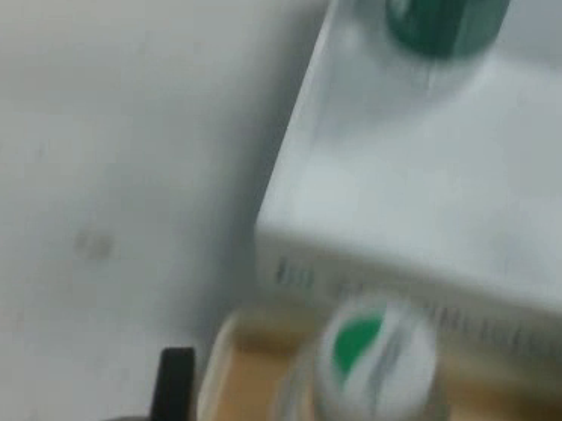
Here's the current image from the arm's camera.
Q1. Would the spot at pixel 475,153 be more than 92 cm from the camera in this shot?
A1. Nope.

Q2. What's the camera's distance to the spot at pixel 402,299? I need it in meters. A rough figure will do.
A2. I'd estimate 0.40 m.

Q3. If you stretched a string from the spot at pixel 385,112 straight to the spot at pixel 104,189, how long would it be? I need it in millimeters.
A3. Somewhere around 154 mm.

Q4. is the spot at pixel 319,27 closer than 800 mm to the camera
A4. Yep.

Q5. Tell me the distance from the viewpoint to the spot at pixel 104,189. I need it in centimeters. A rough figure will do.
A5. The depth is 47 cm.

